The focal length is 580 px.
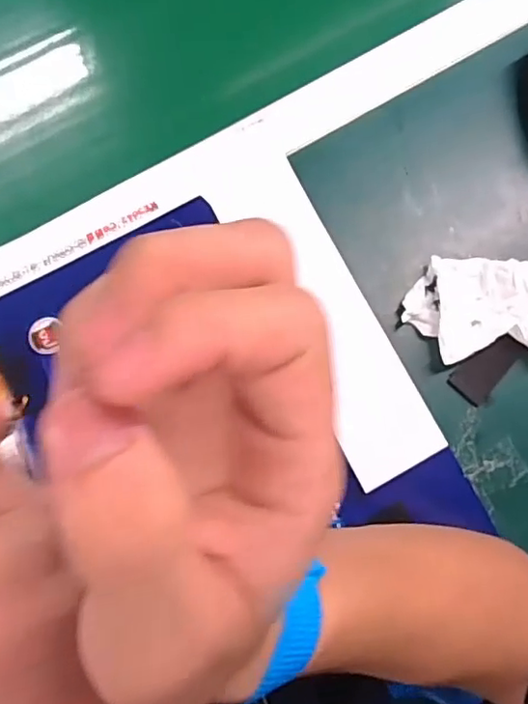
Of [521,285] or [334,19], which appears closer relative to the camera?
[521,285]

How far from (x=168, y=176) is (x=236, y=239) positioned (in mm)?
300

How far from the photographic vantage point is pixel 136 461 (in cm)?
10.5

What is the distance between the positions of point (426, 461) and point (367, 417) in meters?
0.046

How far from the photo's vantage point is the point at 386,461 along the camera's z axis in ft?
1.229

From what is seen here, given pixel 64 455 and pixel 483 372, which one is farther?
pixel 483 372

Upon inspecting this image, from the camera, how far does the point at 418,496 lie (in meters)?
0.371

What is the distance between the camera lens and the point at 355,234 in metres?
0.395

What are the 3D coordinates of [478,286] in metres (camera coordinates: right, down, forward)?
(0.141, -0.044, 0.369)

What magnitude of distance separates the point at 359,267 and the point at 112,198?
0.180 m

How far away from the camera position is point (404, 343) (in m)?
0.380

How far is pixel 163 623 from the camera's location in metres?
0.103

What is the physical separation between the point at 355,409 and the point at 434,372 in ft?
0.190

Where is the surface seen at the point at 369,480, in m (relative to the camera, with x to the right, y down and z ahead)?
(0.067, 0.080, 0.373)

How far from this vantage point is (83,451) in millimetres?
104

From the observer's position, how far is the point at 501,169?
397 mm

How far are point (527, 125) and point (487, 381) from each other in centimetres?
19.0

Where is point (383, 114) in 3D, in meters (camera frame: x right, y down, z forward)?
(0.087, -0.173, 0.399)

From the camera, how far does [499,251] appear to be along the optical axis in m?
0.389

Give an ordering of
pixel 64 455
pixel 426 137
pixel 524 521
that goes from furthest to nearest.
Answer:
pixel 426 137
pixel 524 521
pixel 64 455

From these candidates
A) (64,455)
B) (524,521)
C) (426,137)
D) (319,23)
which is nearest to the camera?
(64,455)

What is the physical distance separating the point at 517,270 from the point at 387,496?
0.551 ft
